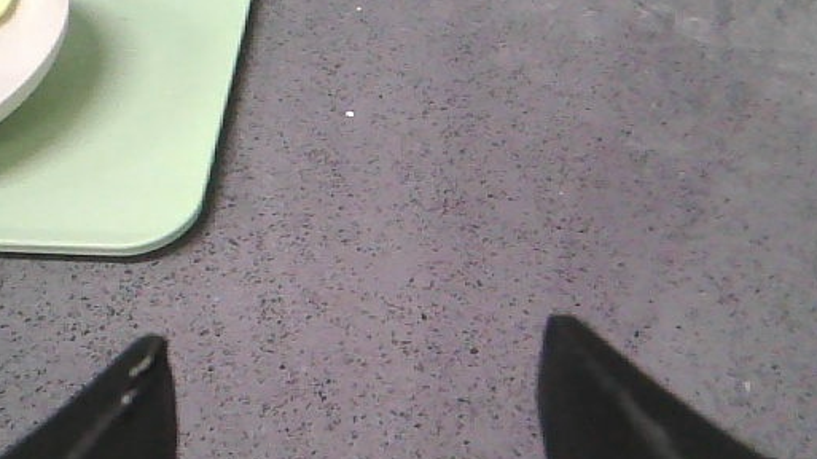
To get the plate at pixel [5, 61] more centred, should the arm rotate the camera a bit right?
no
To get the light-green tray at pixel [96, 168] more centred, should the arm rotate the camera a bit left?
yes
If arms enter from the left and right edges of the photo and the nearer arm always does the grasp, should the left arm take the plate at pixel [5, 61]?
yes
